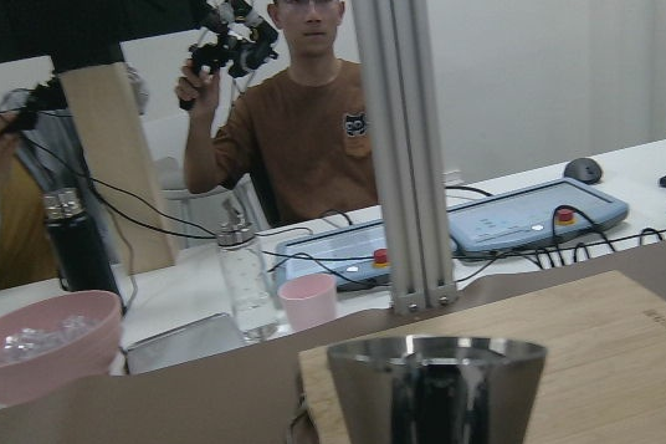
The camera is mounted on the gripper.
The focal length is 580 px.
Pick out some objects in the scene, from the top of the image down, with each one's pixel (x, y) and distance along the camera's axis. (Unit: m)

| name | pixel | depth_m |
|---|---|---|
| black computer mouse | [587, 171] | 1.217 |
| black bottle | [80, 249] | 0.889 |
| clear glass bottle | [241, 258] | 0.777 |
| pink plastic cup | [308, 301] | 0.733 |

